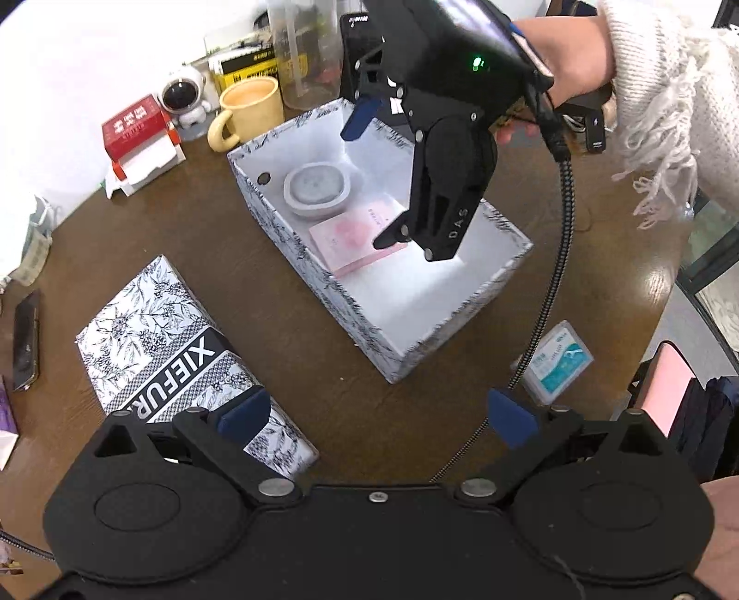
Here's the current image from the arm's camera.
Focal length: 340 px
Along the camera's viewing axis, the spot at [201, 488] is 5.3 centimeters out.
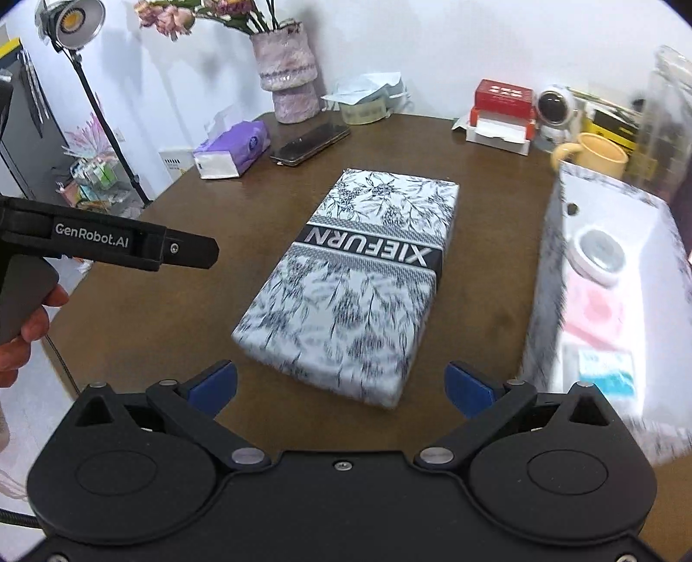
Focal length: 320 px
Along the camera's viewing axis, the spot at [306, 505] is 4.3 centimeters out.
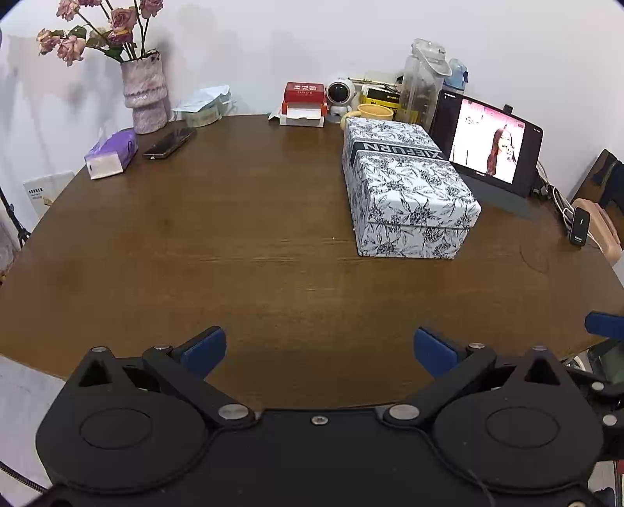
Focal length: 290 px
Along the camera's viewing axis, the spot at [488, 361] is 7.9 centimeters out.
